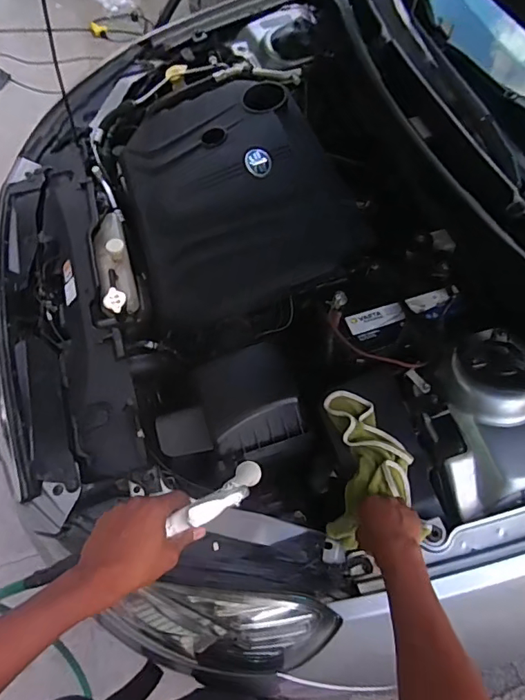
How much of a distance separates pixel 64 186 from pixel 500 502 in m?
1.144

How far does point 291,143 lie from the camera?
105.5 cm

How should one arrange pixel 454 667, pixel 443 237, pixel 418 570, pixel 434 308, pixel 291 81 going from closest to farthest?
pixel 454 667 → pixel 418 570 → pixel 434 308 → pixel 443 237 → pixel 291 81

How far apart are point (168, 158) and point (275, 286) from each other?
16.65 inches

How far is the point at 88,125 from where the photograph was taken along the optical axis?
129.9cm

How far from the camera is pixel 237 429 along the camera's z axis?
0.806 m

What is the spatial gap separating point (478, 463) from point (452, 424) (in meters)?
0.069

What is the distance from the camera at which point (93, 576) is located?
41.2cm

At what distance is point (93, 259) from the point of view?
40.74 inches

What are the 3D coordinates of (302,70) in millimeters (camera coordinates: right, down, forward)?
(102, -703, 1236)

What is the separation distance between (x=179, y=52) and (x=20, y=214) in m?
0.635

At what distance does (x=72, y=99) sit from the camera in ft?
4.350

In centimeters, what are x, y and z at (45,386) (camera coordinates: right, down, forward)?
(-42.1, 7.3, 94.7)

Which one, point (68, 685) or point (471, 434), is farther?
point (68, 685)

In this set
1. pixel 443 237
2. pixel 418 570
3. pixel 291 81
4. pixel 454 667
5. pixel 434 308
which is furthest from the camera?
pixel 291 81

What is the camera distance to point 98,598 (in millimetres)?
404

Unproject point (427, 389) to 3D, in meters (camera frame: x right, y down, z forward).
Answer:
(0.274, 0.065, 0.796)

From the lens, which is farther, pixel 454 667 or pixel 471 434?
pixel 471 434

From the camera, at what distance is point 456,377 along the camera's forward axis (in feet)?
2.551

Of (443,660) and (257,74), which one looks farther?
(257,74)

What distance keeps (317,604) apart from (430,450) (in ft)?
0.939

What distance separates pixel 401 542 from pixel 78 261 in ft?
2.769

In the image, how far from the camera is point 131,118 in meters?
1.336
